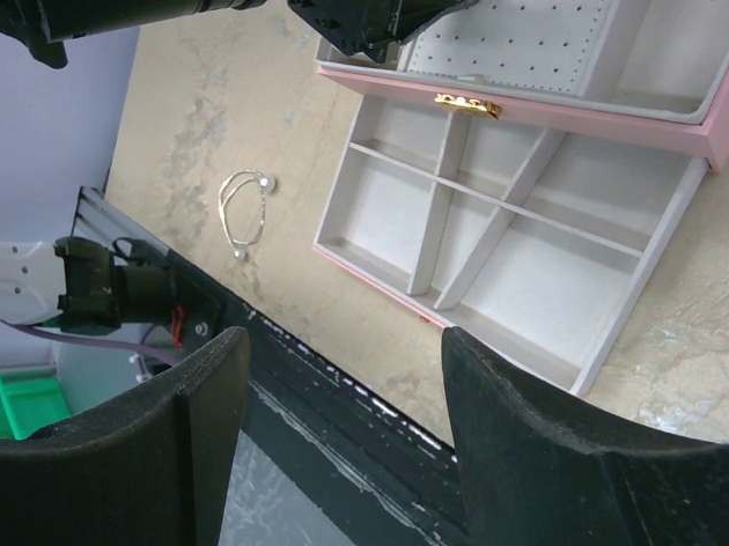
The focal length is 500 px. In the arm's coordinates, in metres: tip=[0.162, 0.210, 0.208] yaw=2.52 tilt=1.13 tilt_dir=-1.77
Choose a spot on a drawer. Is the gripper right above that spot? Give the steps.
Drawer: pixel (501, 220)
Going straight down, the gripper lands at: (560, 330)
Offset right in the picture: about -0.027 m
Offset up in the picture: about 0.067 m
Picture right, in the arm's axes = (cos(yaw), sin(yaw)) = (cos(2.52), sin(2.52)) = (-0.813, 0.582)
Picture up, in the arm's axes = (-sin(yaw), cos(yaw)) = (-0.582, -0.813)
Move = offset right * picture right + offset up * picture up = -0.027 * (-0.813, 0.582) + 0.067 * (-0.582, -0.813) = (-0.017, -0.070) m
Target = tip + move = (0.162, 0.210) + (-0.017, -0.070) = (0.145, 0.140) m
Distance to move = sqrt((-0.017)^2 + (-0.070)^2) = 0.072 m
Lined up (within 0.02 m)? 0.072 >= 0.02, so no
